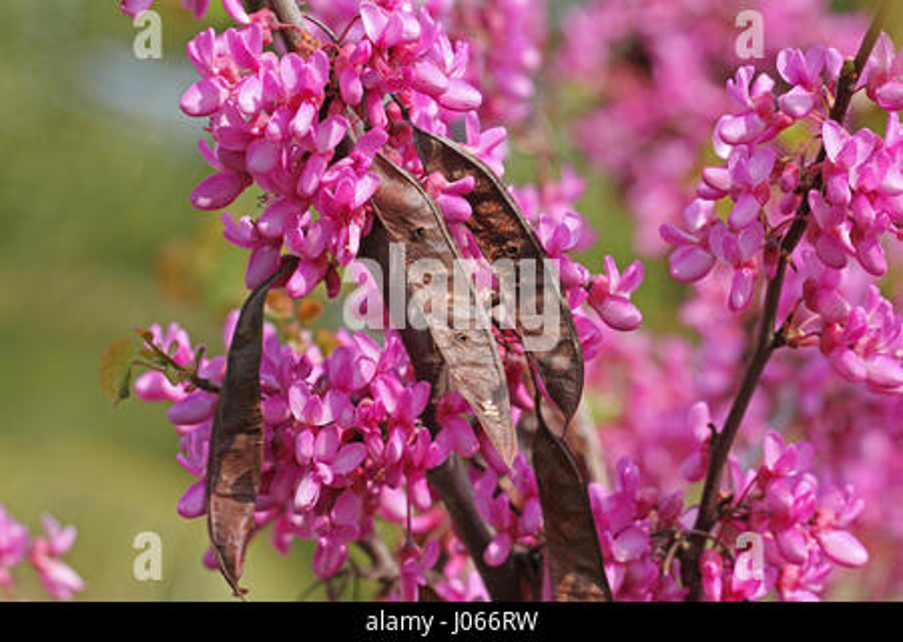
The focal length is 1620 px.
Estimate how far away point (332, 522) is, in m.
0.440
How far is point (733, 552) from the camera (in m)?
0.468
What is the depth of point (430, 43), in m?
0.422
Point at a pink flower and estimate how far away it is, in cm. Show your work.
Position in the image: (617, 295)
Opposite edges: (613, 259), (619, 330)
Size in the image = sqrt((619 - 613)**2 + (330 - 259)**2) = 71 px
Physical size ~ 1.9 cm
Depth = focal length * physical size / size in the image = 1620 * 1.9 / 71 = 43.4 cm
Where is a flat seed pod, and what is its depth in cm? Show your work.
Position in the image: (239, 438)
Opposite edges: (231, 586), (287, 257)
Size in the image = sqrt((287 - 231)**2 + (586 - 257)**2) = 334 px
Physical size ~ 8.7 cm
Depth = focal length * physical size / size in the image = 1620 * 8.7 / 334 = 42.2 cm
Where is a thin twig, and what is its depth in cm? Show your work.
Position in the image: (474, 530)
Opposite edges: (440, 466), (510, 600)
Size in the image = sqrt((510 - 440)**2 + (600 - 466)**2) = 151 px
Physical size ~ 4.3 cm
Depth = focal length * physical size / size in the image = 1620 * 4.3 / 151 = 46.1 cm
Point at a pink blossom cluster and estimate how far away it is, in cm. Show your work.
Position in the image: (314, 436)
Opposite edges: (137, 384), (434, 464)
Size in the image = sqrt((434 - 137)**2 + (464 - 384)**2) = 308 px
Physical size ~ 8.3 cm
Depth = focal length * physical size / size in the image = 1620 * 8.3 / 308 = 43.7 cm
